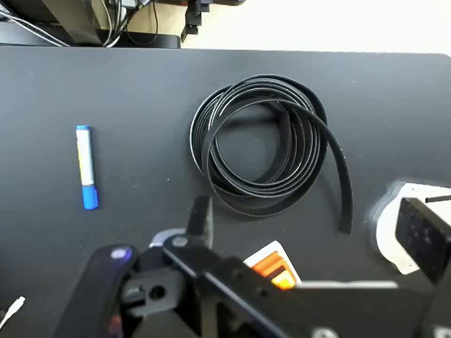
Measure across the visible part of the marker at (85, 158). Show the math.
Physical span ≈ 12.8 cm
Edge pixels: (82, 125), (91, 209)
Span in pixels = √((91 - 82)² + (209 - 125)²) = 84 px
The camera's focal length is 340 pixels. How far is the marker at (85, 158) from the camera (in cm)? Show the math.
Distance = focal length × physical span / span in pixels = 340 × 12.8 / 84 = 51.8 cm
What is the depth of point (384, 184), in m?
0.689
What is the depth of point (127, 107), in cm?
54.1
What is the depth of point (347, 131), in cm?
65.3
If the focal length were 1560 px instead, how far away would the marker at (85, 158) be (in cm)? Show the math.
Distance = focal length × physical span / span in pixels = 1560 × 12.8 / 84 = 237.7 cm
